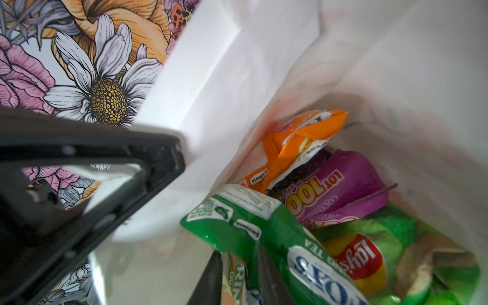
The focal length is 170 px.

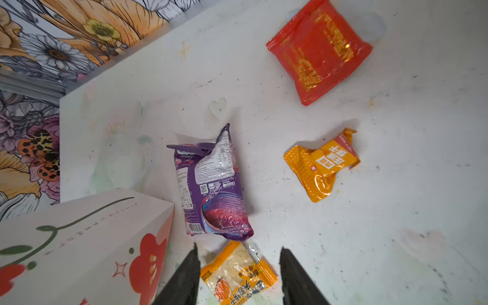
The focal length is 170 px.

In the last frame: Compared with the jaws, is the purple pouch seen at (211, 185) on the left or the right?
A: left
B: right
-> A
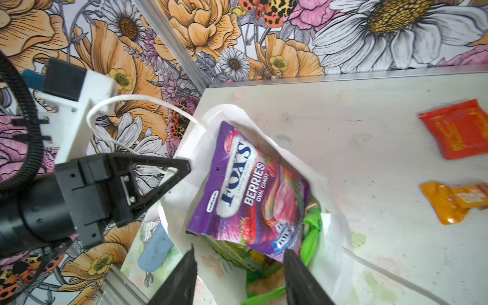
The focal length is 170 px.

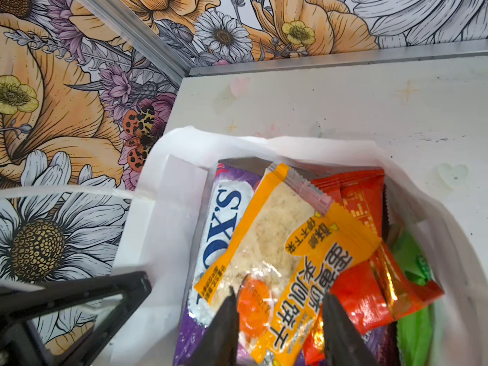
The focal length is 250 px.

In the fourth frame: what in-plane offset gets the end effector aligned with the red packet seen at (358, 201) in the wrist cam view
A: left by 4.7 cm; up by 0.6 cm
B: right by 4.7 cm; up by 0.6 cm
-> B
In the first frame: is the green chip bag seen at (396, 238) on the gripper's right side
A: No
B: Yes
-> B
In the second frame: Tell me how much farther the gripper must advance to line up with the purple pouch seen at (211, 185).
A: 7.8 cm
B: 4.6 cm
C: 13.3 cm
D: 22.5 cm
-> C
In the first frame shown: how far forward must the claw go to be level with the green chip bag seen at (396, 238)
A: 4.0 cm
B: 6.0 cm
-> A
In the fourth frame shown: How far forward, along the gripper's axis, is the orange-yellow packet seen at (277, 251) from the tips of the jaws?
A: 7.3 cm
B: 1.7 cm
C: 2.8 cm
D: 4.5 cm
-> D
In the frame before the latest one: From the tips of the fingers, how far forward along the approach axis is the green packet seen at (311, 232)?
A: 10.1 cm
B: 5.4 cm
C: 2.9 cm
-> A
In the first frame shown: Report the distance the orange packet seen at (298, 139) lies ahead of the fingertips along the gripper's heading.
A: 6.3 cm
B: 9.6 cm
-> A
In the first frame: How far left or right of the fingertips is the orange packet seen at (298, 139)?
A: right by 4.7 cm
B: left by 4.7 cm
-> A
